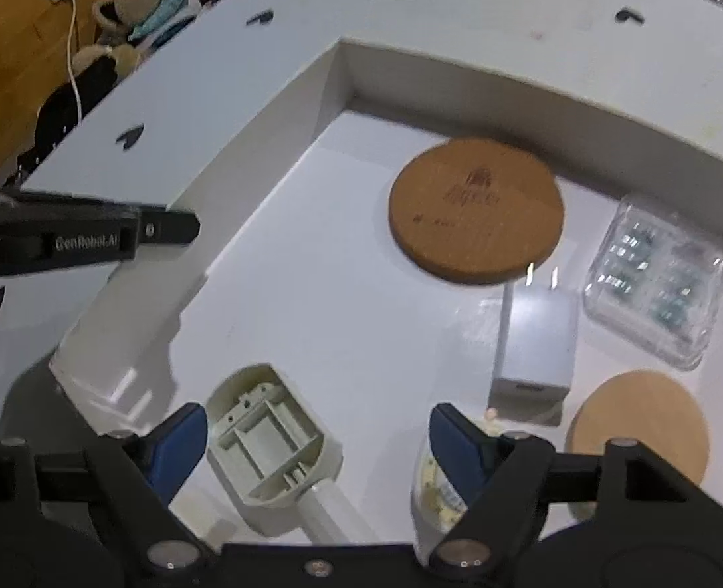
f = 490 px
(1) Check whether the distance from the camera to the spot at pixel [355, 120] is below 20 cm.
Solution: No
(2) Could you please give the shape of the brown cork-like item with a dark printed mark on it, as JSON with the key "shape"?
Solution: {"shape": "round"}
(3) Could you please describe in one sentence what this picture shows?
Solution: A black gripper with blue fingertips is above a shallow white tray holding a round cork-like disc, a white plug-in charger, a clear plastic case, a lighter round disc and a pale handled object with an open compartment, among other things.
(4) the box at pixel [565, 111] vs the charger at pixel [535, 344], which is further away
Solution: The box
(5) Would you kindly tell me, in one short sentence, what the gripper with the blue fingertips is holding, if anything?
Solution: The gripper does not appear to be holding anything.
